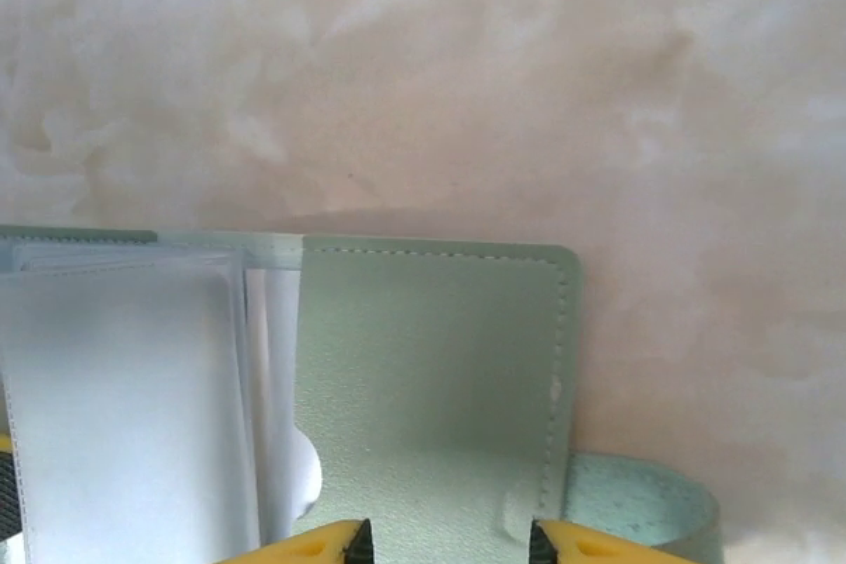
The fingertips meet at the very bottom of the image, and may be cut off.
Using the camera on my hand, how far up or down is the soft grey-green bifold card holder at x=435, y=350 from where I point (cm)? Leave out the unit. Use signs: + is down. -2.1
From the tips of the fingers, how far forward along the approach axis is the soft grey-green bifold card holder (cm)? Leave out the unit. 3.2
